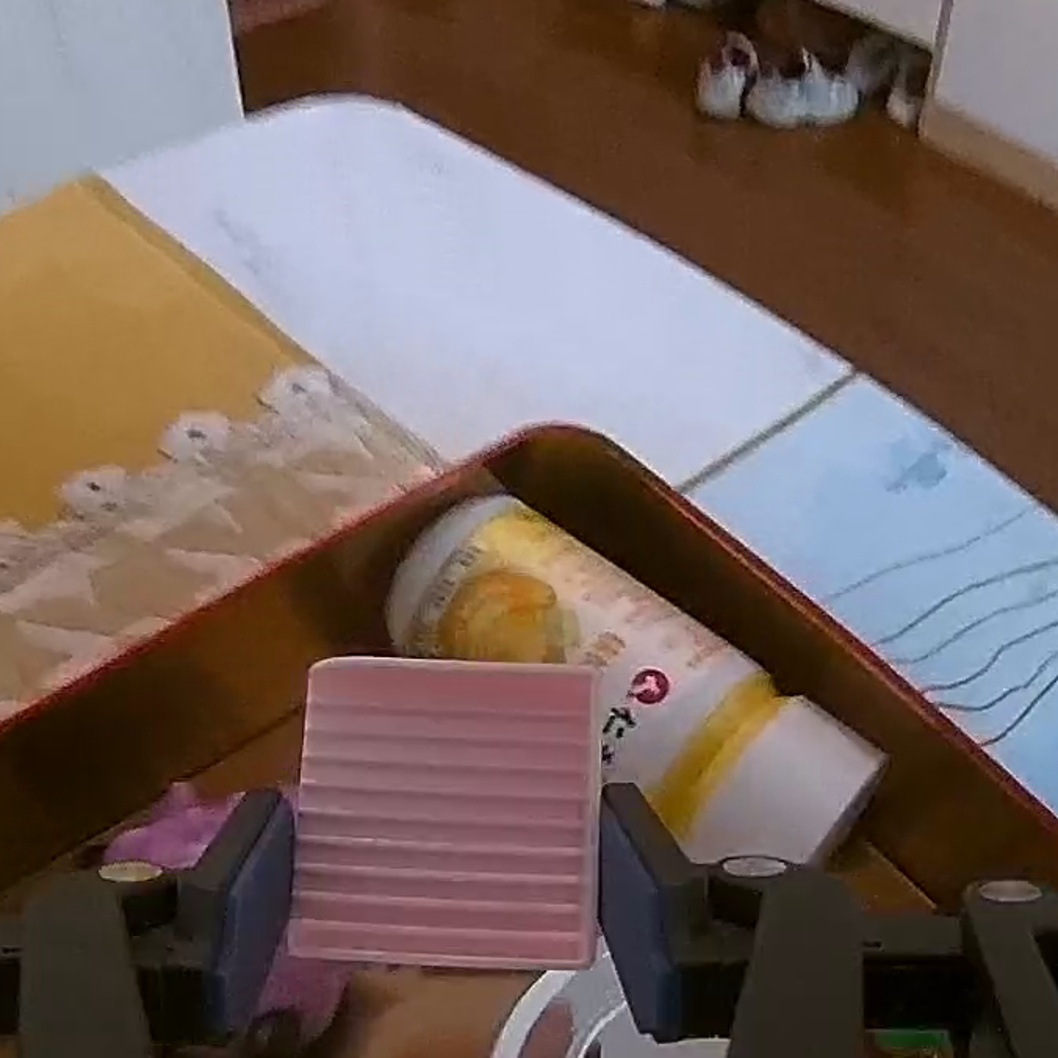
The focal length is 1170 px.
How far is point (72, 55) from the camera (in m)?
1.090
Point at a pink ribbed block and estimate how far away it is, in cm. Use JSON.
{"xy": [448, 809], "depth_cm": 14.9}
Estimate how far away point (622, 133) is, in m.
1.909
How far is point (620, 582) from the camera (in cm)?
23.7
